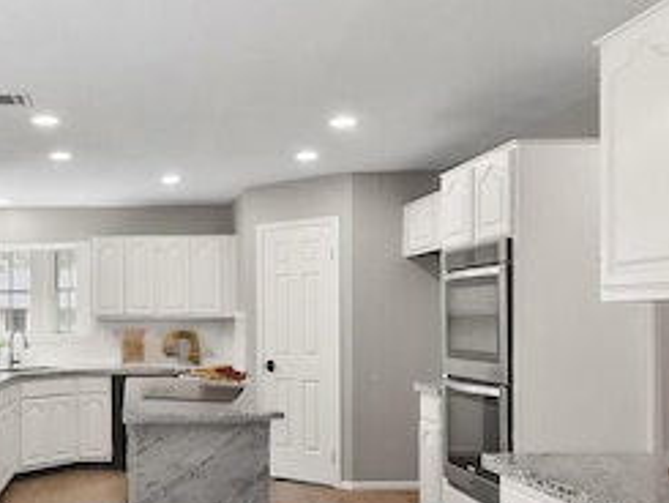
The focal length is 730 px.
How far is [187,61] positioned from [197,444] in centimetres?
180

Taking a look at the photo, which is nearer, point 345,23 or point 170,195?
point 345,23

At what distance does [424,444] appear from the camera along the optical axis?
501 cm

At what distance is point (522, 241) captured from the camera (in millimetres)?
4061

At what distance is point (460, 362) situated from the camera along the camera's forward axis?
4.51 m

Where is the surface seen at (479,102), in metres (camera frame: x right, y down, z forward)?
(0.73, -0.81, 4.54)

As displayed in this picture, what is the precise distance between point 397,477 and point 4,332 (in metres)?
3.97

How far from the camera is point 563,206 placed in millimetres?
4107

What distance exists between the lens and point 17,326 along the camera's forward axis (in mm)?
6844

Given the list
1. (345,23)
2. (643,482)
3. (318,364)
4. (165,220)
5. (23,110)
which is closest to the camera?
(643,482)

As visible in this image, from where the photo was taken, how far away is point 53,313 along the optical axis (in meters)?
6.94

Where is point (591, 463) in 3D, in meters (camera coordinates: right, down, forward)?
(0.72, 0.64, 2.41)

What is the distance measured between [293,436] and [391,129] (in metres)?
2.69

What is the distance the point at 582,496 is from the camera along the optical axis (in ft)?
6.51

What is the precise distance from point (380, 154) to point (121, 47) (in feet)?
9.12

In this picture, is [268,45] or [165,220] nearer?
[268,45]

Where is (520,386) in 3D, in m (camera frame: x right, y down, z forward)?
(0.86, 0.69, 3.98)

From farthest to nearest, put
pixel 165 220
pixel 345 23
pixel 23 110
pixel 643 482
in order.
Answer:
1. pixel 165 220
2. pixel 23 110
3. pixel 345 23
4. pixel 643 482

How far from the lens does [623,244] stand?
2.47 meters

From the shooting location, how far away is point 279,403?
6.32 metres

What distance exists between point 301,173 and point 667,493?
4.45 metres

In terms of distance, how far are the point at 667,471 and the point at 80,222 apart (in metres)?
5.94

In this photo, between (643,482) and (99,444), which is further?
(99,444)
